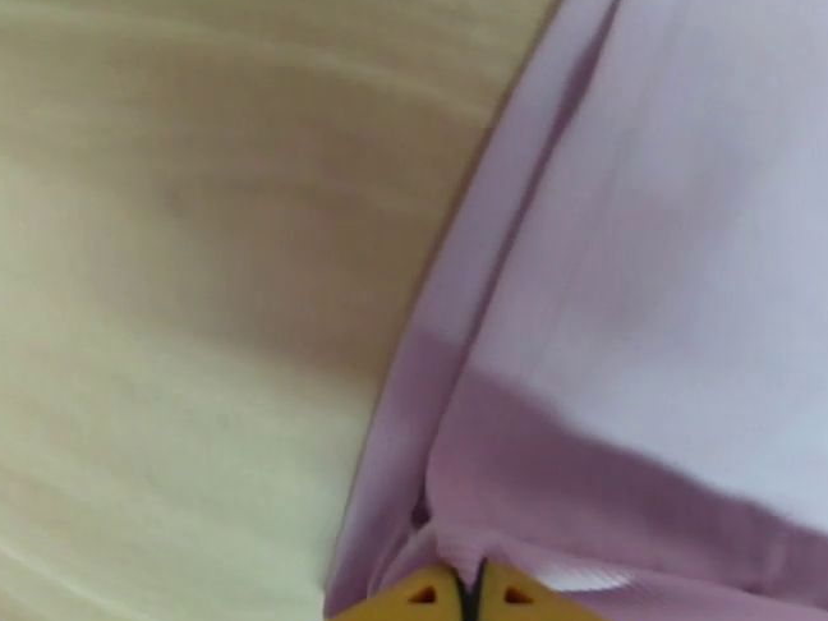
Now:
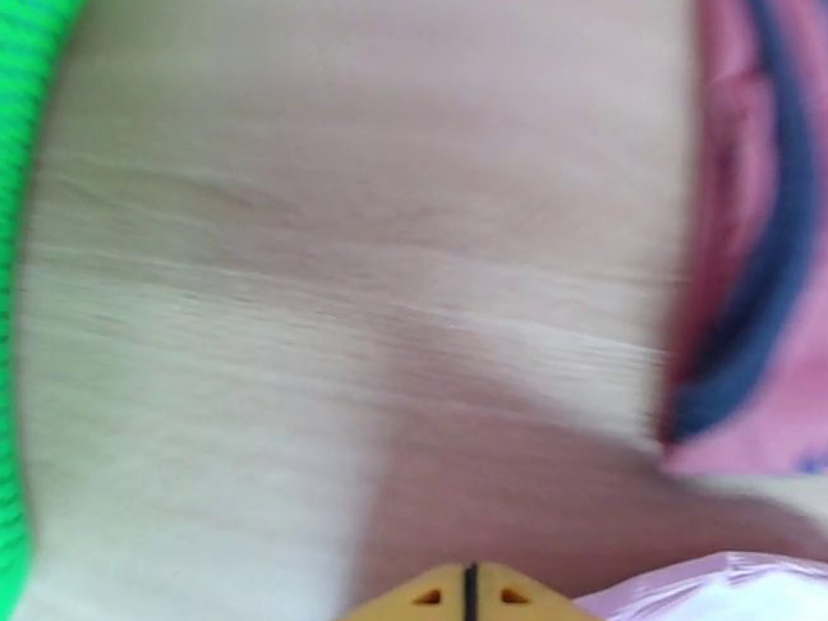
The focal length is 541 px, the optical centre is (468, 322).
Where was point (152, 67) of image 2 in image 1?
out of view
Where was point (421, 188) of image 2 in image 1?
out of view
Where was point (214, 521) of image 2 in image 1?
out of view
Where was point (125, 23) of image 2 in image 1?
out of view
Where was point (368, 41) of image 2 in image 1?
out of view
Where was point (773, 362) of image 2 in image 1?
out of view
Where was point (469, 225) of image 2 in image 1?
out of view
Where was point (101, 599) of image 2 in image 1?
out of view
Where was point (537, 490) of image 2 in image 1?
out of view
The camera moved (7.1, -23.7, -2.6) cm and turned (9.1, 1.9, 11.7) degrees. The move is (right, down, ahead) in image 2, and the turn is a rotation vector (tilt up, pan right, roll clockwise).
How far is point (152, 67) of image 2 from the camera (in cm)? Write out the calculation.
Same point in image 1: out of view, so can't triangulate
Depth by eye ~ 13.1 cm
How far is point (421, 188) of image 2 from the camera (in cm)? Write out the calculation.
Same point in image 1: out of view, so can't triangulate
Depth by eye ~ 14.9 cm
